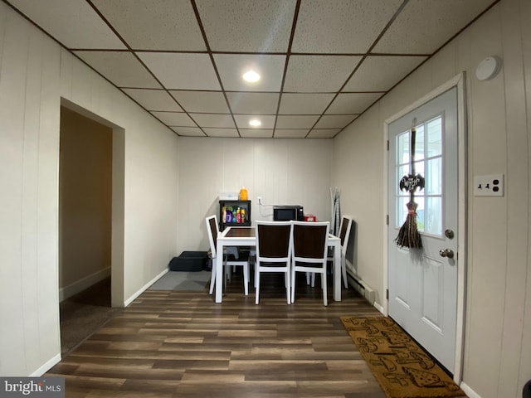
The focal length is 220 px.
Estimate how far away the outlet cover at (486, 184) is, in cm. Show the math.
Edges: (473, 185), (503, 185)
Real span ≈ 17.9 cm
Span in the image = 503 - 473 = 30 px
Depth = focal length * real span / span in the image = 220 * 17.9 / 30 = 131.3 cm
